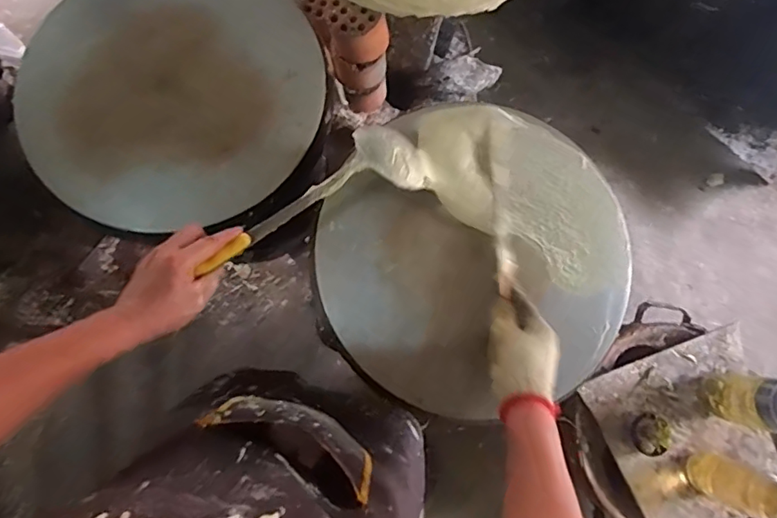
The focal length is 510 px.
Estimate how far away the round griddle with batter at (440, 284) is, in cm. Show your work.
Edge pixels: (313, 263), (632, 265)
Actual size ≈ 39.4 cm
Apparent size = √((632 − 313)² + (265 − 263)²) = 319 px
Distance from the camera = focal length × actual size ÷ apparent size = 510 × 39.4 ÷ 319 = 63.0 cm
